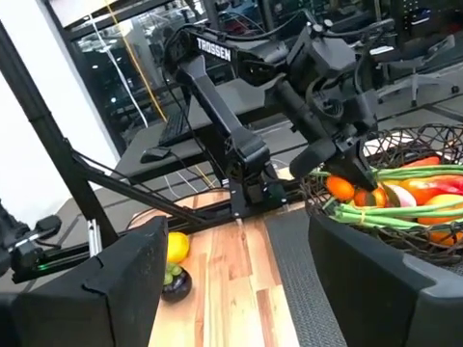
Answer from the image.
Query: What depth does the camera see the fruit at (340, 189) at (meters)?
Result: 0.481 m
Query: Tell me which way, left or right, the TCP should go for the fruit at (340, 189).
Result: right
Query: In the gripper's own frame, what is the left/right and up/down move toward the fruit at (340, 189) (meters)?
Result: 0.186 m right, then 0.136 m down
